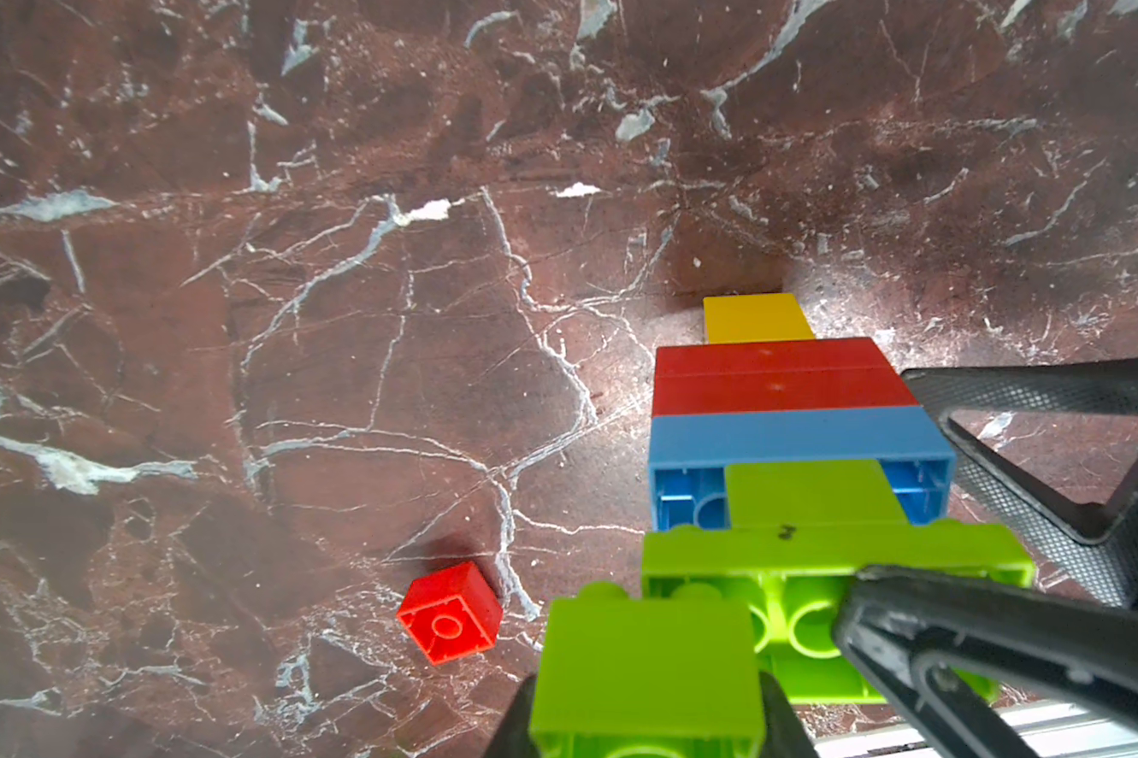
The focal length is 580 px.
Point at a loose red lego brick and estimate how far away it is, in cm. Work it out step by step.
Pixel: (446, 623)
Edge pixels: (434, 573), (466, 656)
Apparent size = sqrt((466 - 434)^2 + (656 - 573)^2) = 89 px
Real size ≈ 3.8 cm
Depth = focal length * real size / apparent size = 580 * 3.8 / 89 = 24.8 cm
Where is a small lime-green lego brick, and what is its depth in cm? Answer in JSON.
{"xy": [644, 711], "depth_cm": 7.8}
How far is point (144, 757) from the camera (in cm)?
33.0
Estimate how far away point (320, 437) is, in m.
0.239
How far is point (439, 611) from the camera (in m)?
0.251
